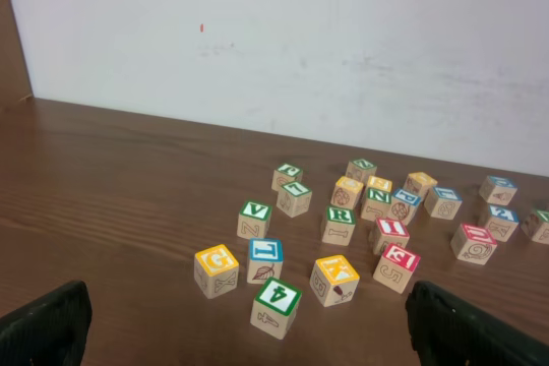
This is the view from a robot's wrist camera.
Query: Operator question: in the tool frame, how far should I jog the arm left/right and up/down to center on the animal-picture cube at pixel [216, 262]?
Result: 2.6 centimetres left and 11.6 centimetres down
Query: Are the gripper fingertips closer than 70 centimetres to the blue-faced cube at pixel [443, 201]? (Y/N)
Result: Y
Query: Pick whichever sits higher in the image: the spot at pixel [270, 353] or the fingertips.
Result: the fingertips
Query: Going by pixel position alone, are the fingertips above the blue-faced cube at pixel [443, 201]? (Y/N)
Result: N
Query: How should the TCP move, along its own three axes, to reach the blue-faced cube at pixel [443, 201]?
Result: 25.2 centimetres right, 13.4 centimetres down and 29.6 centimetres forward
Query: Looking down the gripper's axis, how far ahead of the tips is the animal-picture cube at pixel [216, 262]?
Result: 15.7 centimetres
